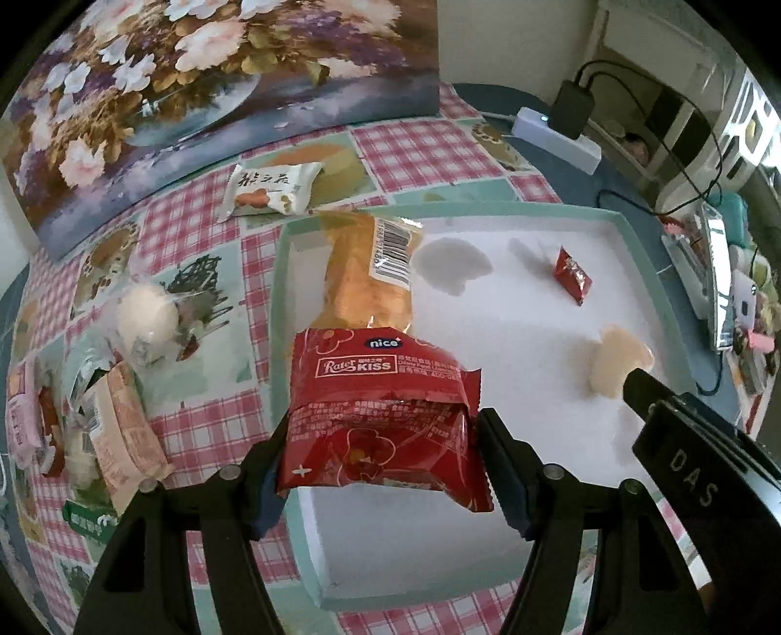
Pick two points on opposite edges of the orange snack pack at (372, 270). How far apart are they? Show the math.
Physical size ~ 4.3 cm
Edge pixels: (326, 268), (409, 272)
Apparent size = sqrt((409 - 326)**2 + (272 - 268)**2) = 83 px
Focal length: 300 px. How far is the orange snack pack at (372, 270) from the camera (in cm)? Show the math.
Depth = focal length * physical size / apparent size = 300 * 4.3 / 83 = 15.5 cm
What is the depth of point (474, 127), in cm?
28.3
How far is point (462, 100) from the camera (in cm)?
31.0
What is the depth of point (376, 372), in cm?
9.4
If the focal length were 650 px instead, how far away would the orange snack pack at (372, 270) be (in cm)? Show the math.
Depth = focal length * physical size / apparent size = 650 * 4.3 / 83 = 33.7 cm
